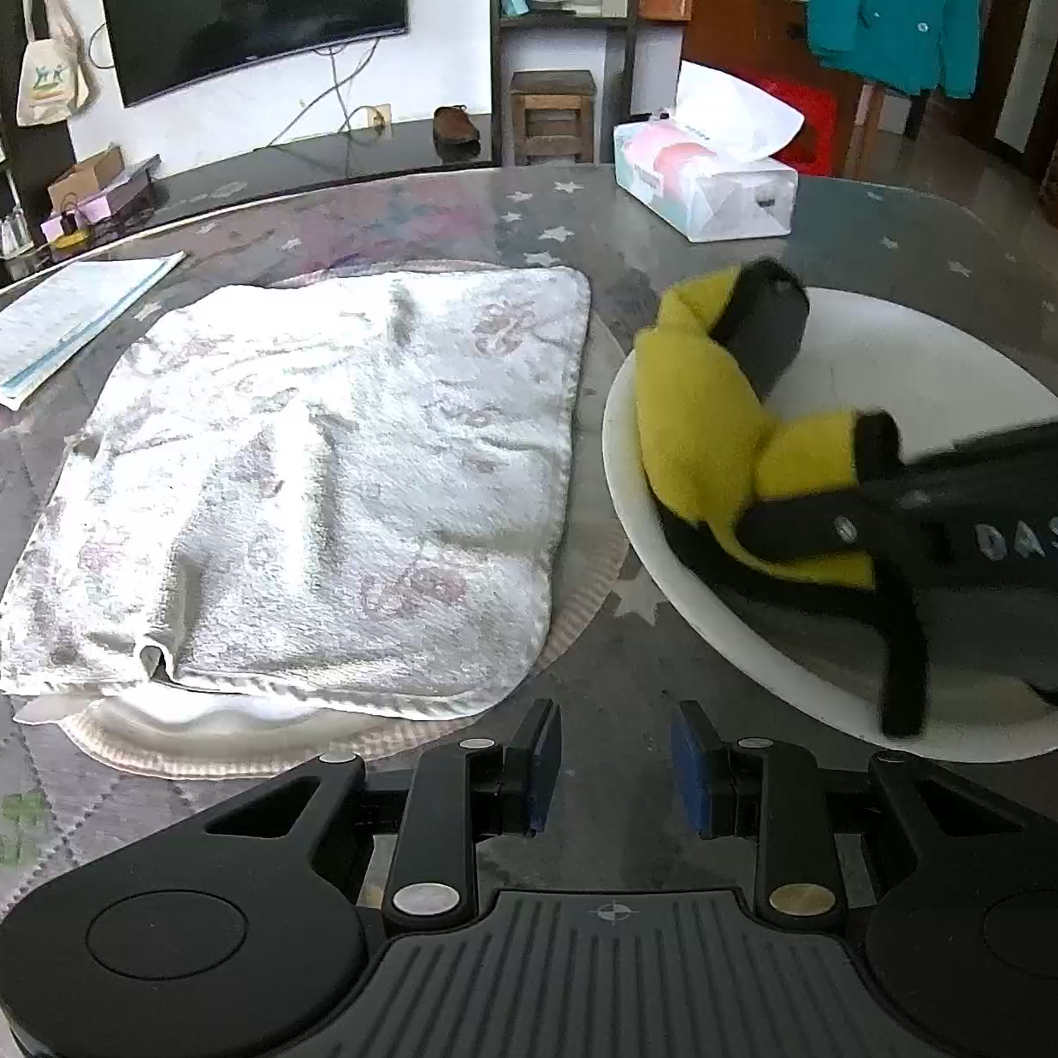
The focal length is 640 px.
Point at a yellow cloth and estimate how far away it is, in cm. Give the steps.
Position in the image: (714, 453)
Edge pixels: (641, 445), (854, 423)
Size in the image = sqrt((854 - 641)**2 + (445 - 423)**2) = 214 px
True size ~ 6.1 cm
Depth = focal length * true size / size in the image = 640 * 6.1 / 214 = 18.2 cm
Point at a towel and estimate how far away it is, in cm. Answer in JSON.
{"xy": [310, 492], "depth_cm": 23.5}
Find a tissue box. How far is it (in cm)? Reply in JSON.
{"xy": [710, 194], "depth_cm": 36.0}
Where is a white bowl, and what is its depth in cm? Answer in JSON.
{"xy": [871, 353], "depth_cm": 27.6}
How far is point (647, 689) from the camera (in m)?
0.199
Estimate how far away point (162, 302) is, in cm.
34.0
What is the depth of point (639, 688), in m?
0.199
